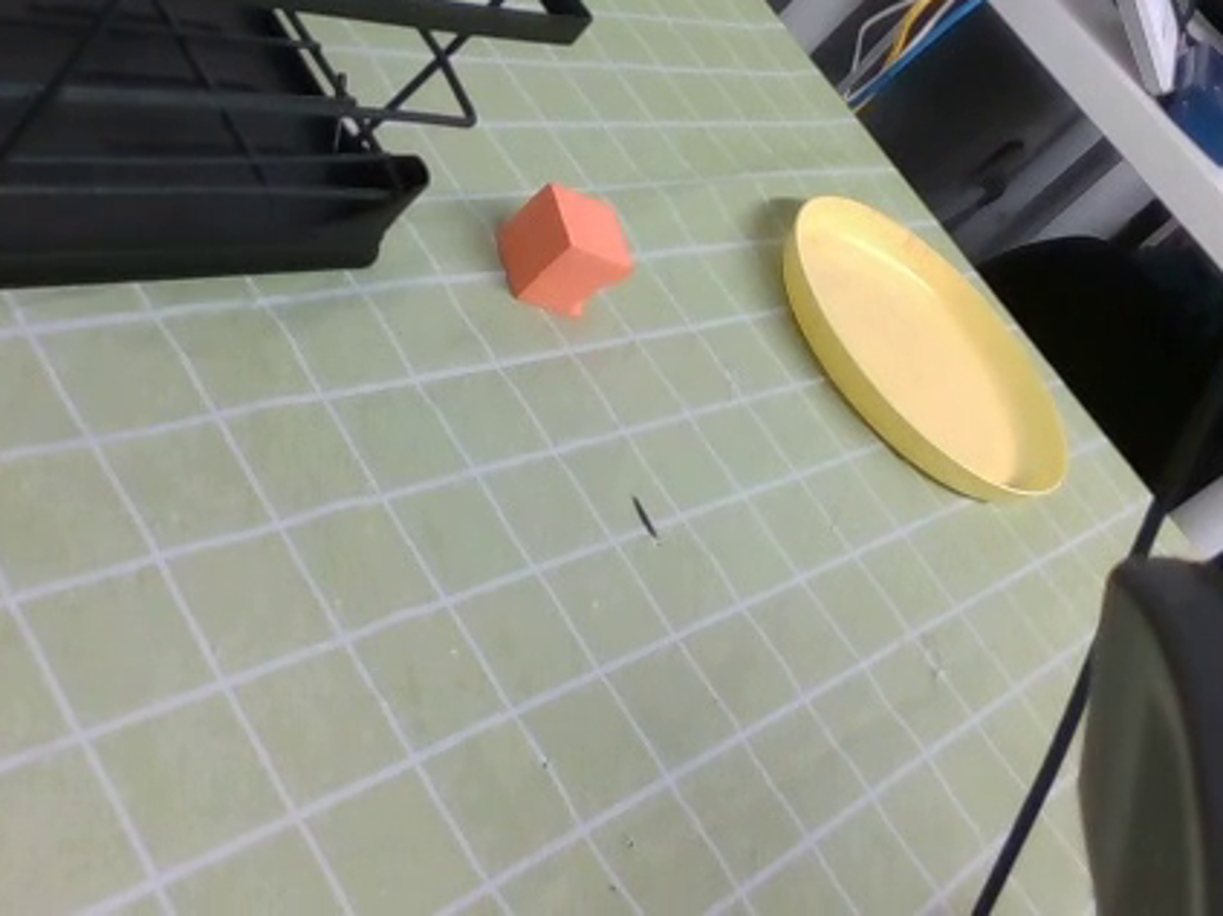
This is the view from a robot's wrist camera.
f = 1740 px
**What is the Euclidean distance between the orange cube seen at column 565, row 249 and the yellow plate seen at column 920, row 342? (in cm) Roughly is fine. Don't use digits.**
Thirty-two centimetres

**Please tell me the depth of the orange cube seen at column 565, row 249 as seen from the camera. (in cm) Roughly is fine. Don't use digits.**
Seventy centimetres

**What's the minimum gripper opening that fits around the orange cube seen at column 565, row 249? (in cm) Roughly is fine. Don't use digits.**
Six centimetres

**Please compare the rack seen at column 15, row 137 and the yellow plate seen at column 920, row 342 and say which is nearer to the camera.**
The rack

